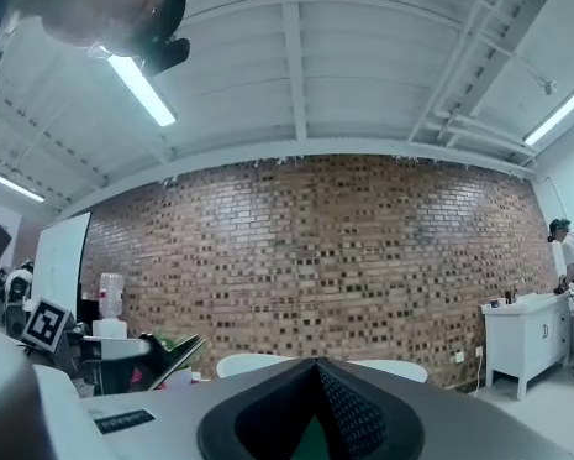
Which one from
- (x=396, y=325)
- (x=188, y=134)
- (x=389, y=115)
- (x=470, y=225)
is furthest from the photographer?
(x=188, y=134)

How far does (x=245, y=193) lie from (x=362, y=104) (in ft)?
6.11

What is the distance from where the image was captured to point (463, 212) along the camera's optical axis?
1769 mm

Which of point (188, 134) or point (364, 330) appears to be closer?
point (364, 330)

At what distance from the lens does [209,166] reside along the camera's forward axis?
2480 mm

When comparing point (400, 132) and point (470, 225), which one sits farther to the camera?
point (400, 132)

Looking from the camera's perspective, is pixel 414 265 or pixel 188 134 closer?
pixel 414 265

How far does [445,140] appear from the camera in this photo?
2179mm

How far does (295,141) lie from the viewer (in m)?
2.43

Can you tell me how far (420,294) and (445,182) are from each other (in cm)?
158.0

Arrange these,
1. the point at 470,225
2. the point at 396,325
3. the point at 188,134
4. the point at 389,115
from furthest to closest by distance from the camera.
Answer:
the point at 188,134
the point at 389,115
the point at 470,225
the point at 396,325

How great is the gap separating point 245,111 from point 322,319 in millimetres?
2641

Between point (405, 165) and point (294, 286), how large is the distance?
206.0 cm

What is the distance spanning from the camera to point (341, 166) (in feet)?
7.16

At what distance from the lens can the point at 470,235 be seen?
1.65m

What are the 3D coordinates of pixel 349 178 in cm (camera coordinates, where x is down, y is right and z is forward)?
(-61.7, 71.9, 209.9)

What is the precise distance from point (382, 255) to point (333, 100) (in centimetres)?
196.9

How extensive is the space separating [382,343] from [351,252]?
95.2cm

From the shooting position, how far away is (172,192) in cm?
243.2

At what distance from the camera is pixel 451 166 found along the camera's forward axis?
204.5cm

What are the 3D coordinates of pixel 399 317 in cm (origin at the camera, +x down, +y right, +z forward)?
(83.1, 108.6, 147.2)

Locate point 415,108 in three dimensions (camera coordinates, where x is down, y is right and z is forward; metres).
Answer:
(-1.726, 1.635, 1.987)

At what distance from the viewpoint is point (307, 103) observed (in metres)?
2.18
